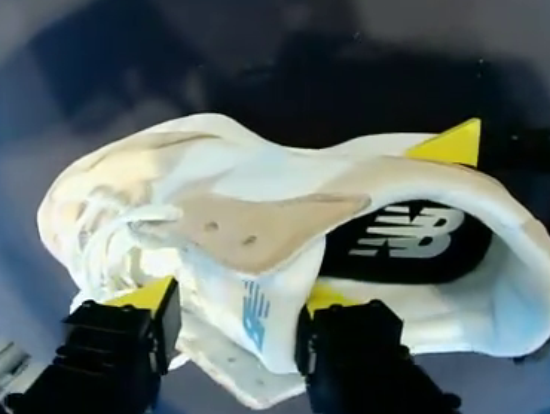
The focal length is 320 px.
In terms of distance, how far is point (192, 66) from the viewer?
0.177 meters

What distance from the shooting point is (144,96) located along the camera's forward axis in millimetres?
188

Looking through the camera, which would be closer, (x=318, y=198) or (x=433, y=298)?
(x=318, y=198)

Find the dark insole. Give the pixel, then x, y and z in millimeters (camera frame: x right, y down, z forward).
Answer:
[408, 240], at (69, 19, 153)

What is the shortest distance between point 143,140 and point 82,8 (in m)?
0.139

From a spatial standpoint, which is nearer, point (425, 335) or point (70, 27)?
point (425, 335)

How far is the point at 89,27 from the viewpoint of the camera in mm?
177

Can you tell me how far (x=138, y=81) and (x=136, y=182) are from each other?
9.3cm

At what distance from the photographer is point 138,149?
147 mm

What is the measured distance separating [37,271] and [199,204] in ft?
0.973

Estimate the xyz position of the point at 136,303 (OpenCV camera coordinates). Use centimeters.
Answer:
(-4.5, 3.4, 9.5)

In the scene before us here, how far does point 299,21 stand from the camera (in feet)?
0.522

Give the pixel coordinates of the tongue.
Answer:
(240, 314)

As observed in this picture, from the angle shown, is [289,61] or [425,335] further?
[289,61]

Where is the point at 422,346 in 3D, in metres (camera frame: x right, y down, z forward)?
(0.067, 0.064, 0.121)

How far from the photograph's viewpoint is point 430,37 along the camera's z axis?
0.150 metres

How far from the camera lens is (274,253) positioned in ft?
0.279

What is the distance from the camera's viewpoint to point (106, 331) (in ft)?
0.254

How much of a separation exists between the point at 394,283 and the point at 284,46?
0.146m

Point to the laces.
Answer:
[110, 233]
